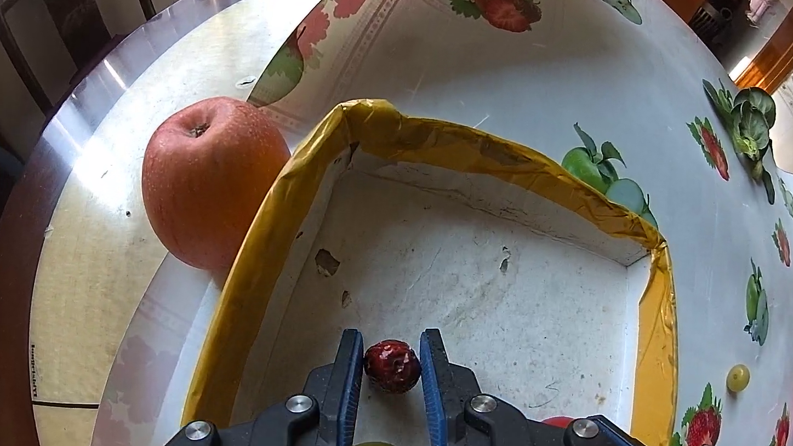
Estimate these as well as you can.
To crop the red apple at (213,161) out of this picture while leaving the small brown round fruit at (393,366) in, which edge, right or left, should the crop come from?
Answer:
left
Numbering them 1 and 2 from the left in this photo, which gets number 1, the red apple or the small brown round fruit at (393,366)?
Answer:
the red apple
